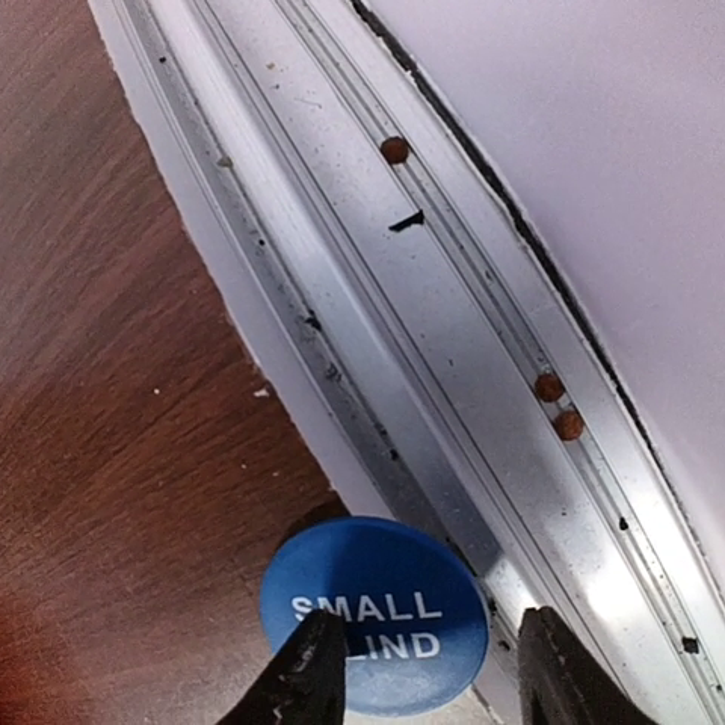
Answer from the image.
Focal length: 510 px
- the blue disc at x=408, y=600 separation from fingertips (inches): 0.6
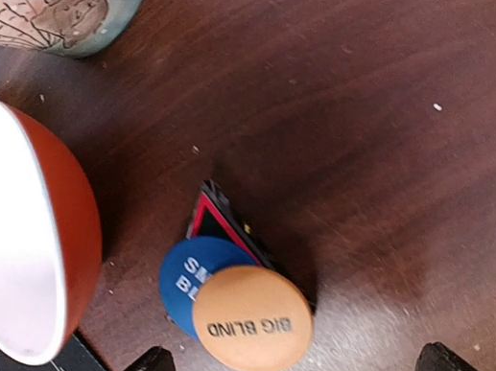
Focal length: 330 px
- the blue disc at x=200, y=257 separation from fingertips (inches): 2.2
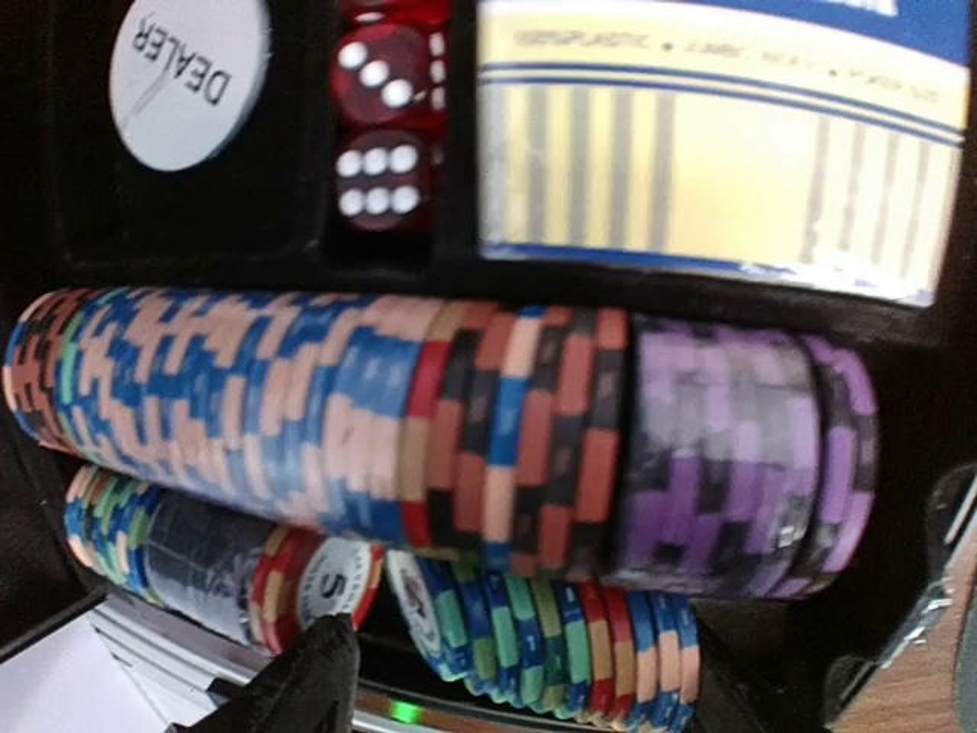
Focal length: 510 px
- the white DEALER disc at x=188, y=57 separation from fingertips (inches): 5.3
